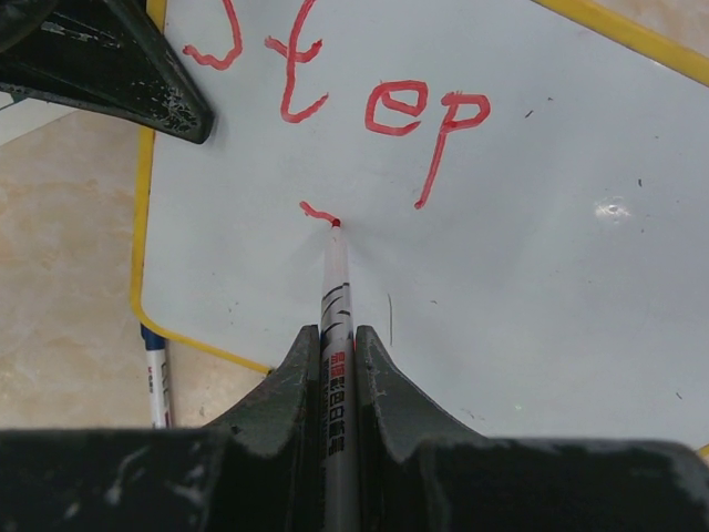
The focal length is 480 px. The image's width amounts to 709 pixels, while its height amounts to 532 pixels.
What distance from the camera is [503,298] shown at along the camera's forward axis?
0.199m

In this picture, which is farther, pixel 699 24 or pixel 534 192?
pixel 699 24

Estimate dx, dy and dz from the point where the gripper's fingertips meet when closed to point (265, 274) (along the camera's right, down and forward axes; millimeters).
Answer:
(-36, -18, 65)

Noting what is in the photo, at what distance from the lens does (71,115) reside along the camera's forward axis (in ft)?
0.922

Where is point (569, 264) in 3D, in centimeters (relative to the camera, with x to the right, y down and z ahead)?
(8.2, -0.1, 18.3)

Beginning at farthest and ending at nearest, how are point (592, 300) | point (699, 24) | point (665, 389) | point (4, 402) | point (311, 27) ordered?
1. point (699, 24)
2. point (4, 402)
3. point (665, 389)
4. point (592, 300)
5. point (311, 27)

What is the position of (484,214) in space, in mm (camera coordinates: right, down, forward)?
(48, -19, 175)

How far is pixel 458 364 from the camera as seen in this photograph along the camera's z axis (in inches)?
9.02

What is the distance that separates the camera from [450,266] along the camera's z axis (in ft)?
0.634

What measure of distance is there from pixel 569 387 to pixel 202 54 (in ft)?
0.690

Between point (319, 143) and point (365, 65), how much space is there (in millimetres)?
31

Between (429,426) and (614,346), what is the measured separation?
164mm

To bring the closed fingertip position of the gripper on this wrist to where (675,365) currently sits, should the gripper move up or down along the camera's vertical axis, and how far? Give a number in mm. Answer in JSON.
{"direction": "down", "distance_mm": 22}

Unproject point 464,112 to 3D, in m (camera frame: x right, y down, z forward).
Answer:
(0.035, -0.049, 0.153)

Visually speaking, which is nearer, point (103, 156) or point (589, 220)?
point (589, 220)

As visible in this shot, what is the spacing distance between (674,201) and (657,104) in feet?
0.118

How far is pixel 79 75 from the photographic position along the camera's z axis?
150 mm

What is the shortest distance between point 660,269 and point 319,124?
13.6 centimetres

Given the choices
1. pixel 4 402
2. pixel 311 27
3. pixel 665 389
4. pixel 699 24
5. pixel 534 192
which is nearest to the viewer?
pixel 311 27

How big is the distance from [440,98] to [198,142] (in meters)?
0.082

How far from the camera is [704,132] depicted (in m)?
0.144

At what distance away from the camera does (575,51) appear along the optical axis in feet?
0.448

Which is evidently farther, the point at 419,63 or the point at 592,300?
the point at 592,300

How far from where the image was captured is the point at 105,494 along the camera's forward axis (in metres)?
0.032

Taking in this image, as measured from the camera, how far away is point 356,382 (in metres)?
0.101

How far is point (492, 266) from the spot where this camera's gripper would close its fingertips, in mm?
74

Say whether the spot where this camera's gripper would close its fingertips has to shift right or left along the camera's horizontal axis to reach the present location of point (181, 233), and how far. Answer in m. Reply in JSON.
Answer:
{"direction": "left", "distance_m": 0.070}
